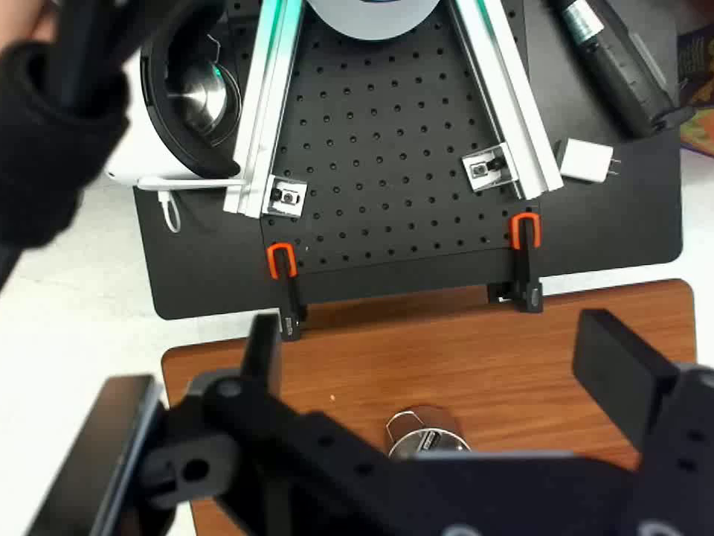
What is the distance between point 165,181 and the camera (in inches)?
21.67

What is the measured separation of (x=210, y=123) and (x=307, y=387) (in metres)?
0.312

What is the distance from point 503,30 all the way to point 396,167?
6.70 inches

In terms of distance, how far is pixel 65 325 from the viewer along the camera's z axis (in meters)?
1.394

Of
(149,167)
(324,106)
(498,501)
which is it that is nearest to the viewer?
(498,501)

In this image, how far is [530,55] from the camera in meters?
0.580

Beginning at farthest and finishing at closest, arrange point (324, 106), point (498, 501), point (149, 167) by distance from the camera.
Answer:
point (324, 106) > point (149, 167) > point (498, 501)

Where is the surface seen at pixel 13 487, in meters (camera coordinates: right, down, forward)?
(-0.943, 0.601, 1.460)

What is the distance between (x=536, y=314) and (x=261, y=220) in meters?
0.321

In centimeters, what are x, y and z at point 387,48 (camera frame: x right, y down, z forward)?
(3.1, -23.1, 57.6)

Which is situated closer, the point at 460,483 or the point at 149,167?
the point at 460,483

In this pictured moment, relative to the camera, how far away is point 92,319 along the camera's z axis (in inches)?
55.02

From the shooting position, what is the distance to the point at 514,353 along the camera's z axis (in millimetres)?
617

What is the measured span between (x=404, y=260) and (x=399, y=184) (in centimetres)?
8.4

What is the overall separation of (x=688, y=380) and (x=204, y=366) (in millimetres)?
565

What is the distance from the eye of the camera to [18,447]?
1446mm

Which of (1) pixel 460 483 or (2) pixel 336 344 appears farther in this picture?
(2) pixel 336 344

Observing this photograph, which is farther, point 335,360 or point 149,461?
point 335,360

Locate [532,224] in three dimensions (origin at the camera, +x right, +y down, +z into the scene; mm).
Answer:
(187, -46, 590)

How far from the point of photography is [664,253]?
0.607 m

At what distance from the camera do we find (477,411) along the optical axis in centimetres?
63.1

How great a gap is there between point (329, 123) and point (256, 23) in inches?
4.98

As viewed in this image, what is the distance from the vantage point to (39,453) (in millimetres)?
1449
